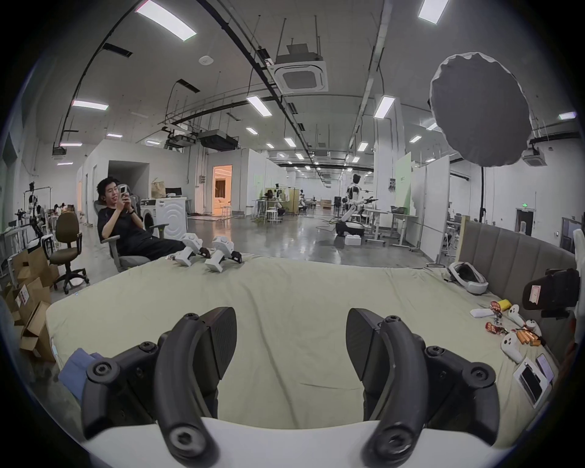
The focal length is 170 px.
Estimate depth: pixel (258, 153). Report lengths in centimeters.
720.3
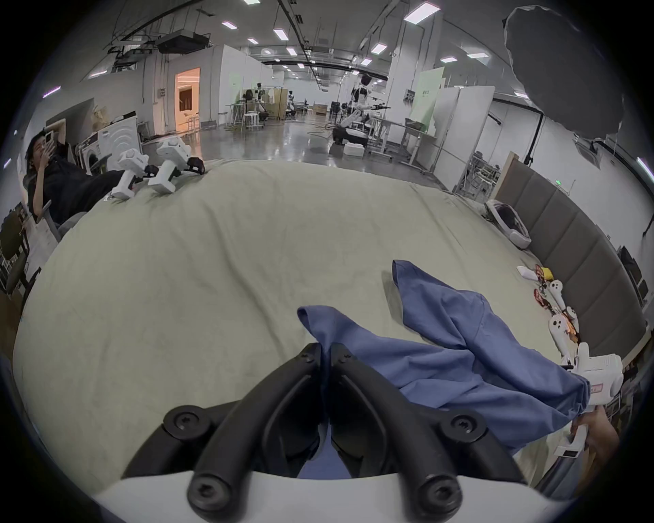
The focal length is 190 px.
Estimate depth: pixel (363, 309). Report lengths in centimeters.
27.7
